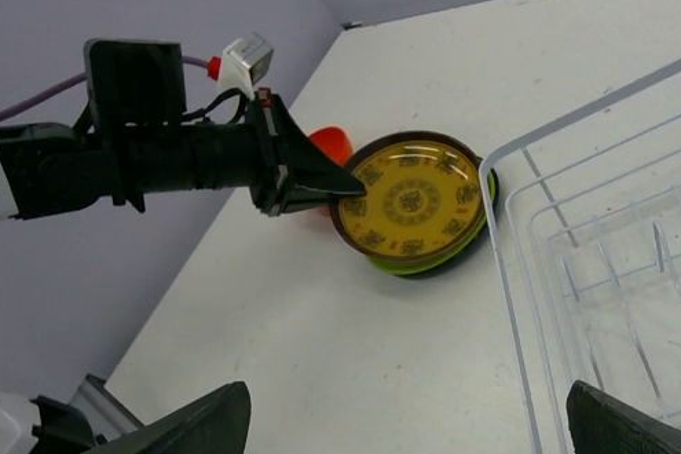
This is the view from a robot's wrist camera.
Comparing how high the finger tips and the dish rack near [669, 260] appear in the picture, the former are lower.
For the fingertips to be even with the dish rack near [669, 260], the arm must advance 201 mm.
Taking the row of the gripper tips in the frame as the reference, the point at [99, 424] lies below it.
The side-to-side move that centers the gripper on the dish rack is 193 mm right.
